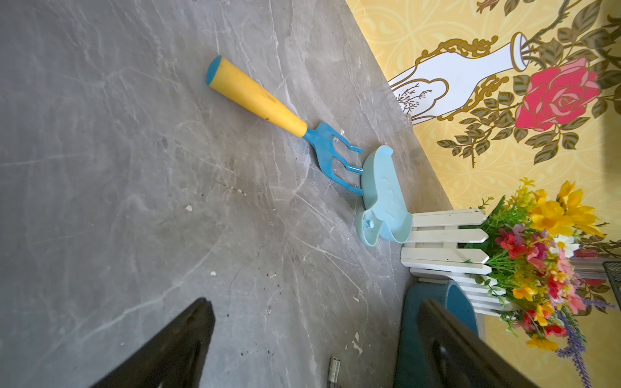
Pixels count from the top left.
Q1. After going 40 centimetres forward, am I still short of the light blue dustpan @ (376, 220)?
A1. No.

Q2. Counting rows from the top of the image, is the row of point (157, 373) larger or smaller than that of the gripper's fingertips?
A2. The row number is larger for point (157, 373).

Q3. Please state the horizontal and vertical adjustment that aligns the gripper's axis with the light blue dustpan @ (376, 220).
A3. To center the light blue dustpan @ (376, 220) on the tool axis, the gripper moves 0.08 metres to the right and 0.07 metres down.

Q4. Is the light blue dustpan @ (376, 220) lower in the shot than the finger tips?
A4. No.

